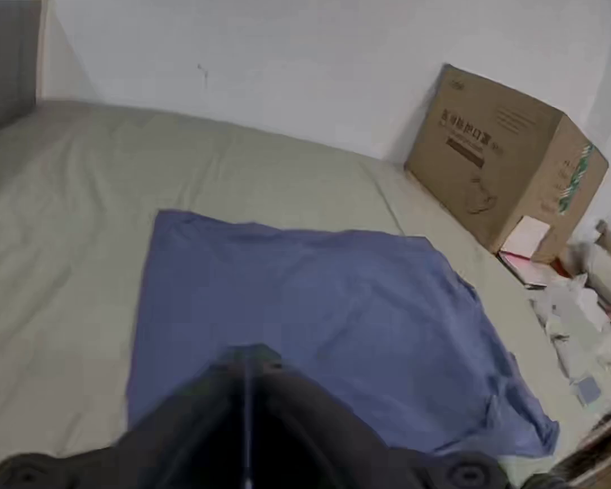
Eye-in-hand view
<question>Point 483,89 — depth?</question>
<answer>0.976 metres</answer>
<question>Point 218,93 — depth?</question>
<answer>0.991 metres</answer>
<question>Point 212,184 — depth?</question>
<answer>0.659 metres</answer>
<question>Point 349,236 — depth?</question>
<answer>0.678 metres</answer>
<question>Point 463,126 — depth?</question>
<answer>1.078 metres</answer>
